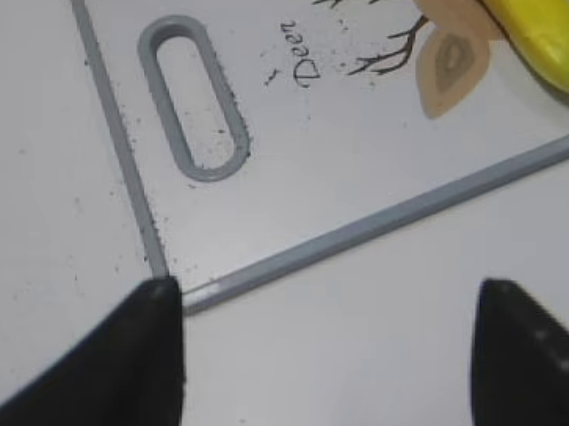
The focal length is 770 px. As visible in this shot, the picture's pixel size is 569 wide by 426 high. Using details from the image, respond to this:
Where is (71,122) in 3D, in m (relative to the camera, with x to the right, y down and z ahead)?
(-0.117, -0.050, 0.426)

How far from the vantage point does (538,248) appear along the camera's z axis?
0.365m

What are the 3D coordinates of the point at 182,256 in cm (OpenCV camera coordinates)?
(-5.0, 2.1, 38.6)

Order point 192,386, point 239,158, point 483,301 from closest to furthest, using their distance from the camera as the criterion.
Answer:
point 483,301
point 192,386
point 239,158

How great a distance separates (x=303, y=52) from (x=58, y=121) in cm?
14.0

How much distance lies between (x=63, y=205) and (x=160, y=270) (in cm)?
6.9

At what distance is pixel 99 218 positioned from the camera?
0.403m

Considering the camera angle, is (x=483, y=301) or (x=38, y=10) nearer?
(x=483, y=301)

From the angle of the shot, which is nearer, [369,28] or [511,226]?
[511,226]

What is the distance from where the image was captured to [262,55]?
422 mm

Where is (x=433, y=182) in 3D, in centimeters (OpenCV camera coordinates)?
(7.4, -1.5, 38.1)

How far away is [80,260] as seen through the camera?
0.396 m

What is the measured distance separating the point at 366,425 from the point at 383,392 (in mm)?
16

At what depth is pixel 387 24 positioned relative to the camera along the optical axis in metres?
0.418

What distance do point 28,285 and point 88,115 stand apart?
3.80 inches

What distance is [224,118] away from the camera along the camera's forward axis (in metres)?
0.412

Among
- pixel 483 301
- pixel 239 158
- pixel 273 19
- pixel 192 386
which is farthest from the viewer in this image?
pixel 273 19

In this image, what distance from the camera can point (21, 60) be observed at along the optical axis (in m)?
0.447

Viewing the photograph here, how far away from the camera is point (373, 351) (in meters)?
0.360

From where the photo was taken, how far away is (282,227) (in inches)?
15.12

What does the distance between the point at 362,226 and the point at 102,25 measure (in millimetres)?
196
